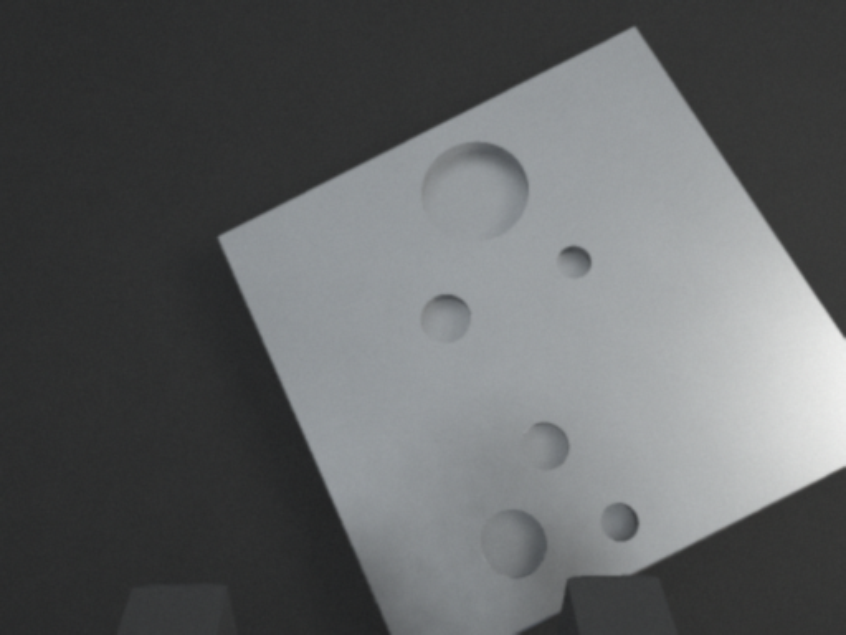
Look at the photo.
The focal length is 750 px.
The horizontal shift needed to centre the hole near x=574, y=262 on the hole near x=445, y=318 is 34 millimeters.
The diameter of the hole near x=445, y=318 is 12 millimeters.
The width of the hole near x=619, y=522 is 8 millimeters.
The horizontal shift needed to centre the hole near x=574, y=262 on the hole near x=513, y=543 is 67 millimeters.
